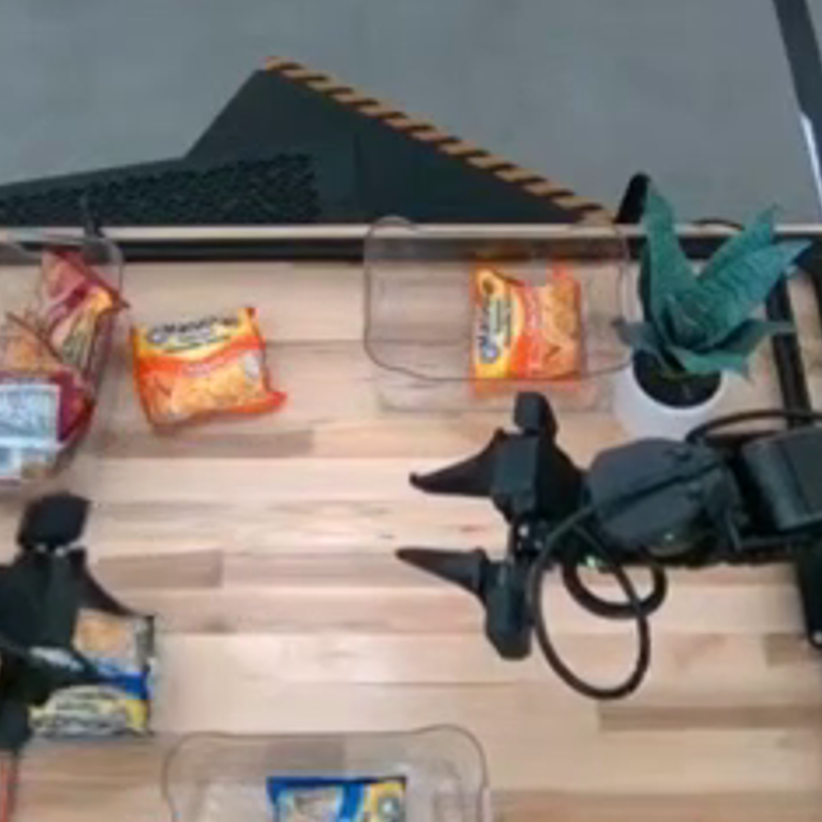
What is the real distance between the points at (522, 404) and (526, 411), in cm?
0.7
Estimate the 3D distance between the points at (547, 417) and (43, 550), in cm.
35.5
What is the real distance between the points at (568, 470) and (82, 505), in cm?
35.2
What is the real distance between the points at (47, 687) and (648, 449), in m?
0.441
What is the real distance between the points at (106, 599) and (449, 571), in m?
0.265
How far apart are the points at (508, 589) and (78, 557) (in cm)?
31.9
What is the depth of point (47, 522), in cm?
80.7
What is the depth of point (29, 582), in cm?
74.3
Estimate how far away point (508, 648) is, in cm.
71.8
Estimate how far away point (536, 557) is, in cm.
74.6
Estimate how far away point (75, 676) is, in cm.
80.6
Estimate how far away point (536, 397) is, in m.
0.781
